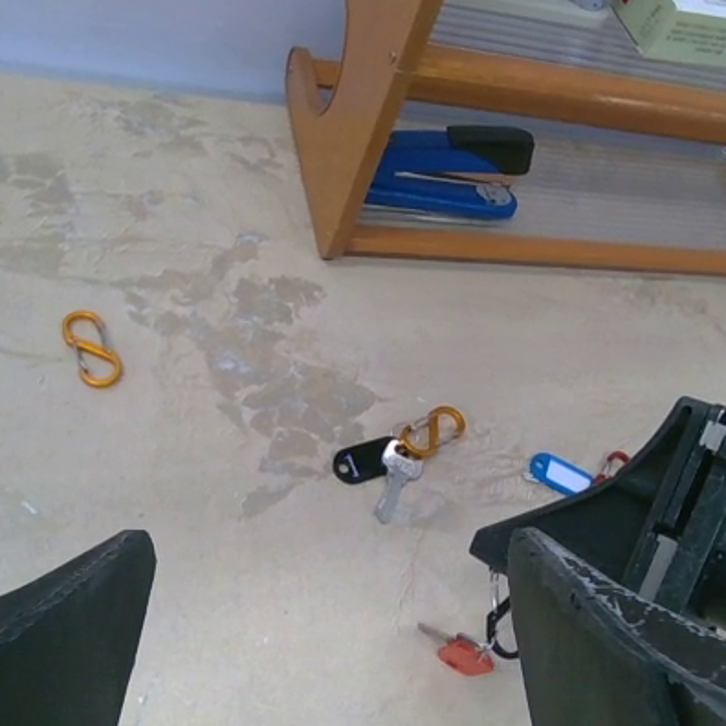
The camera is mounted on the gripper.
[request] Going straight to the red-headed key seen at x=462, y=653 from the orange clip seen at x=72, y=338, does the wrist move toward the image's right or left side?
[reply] Right
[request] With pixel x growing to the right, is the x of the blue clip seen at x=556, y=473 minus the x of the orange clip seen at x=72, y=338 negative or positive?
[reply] Positive
